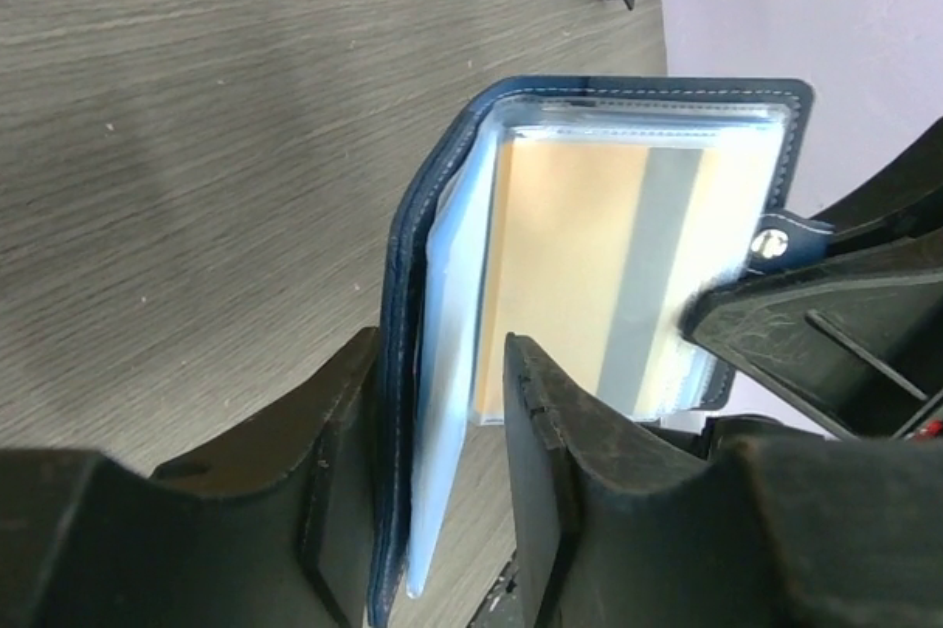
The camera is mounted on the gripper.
Looking at the image, is the card holder @ column 534, row 117 situated on the gripper's left or right?
Answer: right
Would a 1 inch advance of the TCP along its approach vector fall short of the card holder @ column 534, row 117?
Answer: yes
